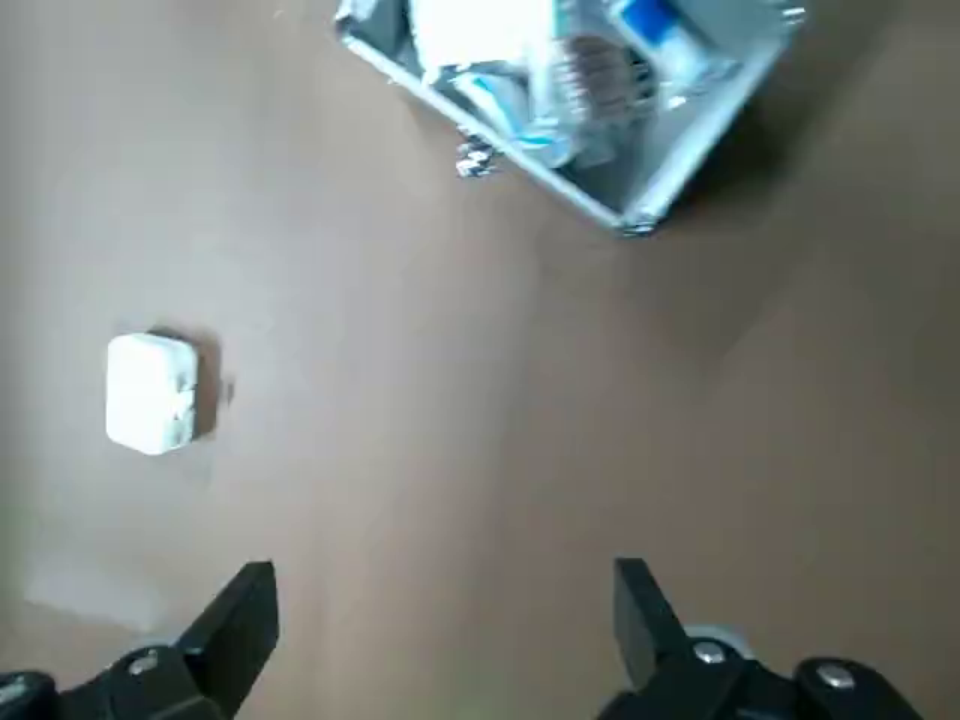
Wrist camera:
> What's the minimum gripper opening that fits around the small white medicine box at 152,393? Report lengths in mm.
About 79 millimetres.
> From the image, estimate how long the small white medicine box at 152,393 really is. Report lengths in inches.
It comes to about 4.7 inches.
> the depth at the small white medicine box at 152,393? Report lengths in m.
0.550 metres, roughly.
